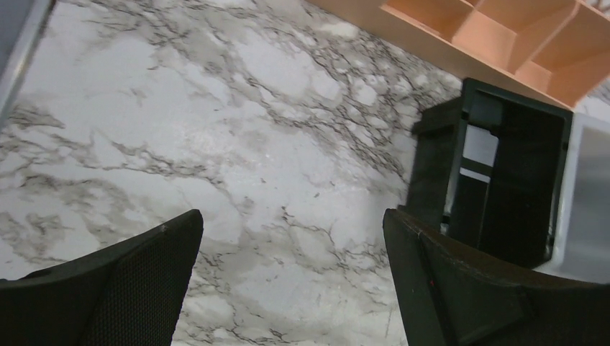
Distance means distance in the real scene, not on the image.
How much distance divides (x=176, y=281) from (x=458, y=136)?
237 mm

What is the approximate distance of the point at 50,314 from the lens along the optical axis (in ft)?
0.197

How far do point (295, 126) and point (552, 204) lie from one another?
250 millimetres

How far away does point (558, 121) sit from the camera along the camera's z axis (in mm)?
290

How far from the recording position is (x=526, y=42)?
32.0cm

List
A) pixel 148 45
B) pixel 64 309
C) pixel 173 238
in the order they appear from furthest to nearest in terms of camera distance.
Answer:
pixel 148 45
pixel 173 238
pixel 64 309

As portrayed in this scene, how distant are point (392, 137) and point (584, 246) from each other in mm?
259

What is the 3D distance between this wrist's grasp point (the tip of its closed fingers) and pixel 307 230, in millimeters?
166

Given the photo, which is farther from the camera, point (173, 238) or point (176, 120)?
point (176, 120)

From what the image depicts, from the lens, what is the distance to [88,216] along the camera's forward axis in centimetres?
27.0

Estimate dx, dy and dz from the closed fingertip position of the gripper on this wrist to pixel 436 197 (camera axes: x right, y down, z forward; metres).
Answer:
(0.119, -0.001, 0.122)

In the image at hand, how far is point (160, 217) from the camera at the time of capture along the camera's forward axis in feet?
0.927

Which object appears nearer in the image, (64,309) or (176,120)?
(64,309)

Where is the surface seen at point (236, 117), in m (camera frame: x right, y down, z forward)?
(-0.069, -0.057, 0.299)

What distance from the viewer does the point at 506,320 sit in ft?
0.198

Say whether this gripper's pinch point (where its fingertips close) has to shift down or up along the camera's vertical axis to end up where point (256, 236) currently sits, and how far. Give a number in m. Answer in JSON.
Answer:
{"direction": "down", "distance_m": 0.039}

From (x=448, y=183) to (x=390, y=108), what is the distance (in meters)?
0.113

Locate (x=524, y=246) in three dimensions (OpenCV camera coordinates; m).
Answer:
(0.208, 0.067, 0.298)

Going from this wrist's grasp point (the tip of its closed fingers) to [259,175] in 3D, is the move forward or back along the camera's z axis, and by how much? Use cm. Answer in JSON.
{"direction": "forward", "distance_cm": 15.3}

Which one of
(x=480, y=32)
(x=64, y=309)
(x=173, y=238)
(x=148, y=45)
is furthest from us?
(x=480, y=32)

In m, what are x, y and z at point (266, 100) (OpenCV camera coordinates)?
(-0.041, -0.075, 0.305)

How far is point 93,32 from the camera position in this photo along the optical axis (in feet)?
0.896

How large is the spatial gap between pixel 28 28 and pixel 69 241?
0.186 meters

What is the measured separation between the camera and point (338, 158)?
1.051 feet

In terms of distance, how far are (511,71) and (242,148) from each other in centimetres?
29.2

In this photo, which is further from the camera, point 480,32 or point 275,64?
point 480,32

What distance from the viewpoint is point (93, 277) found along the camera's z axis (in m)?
0.072
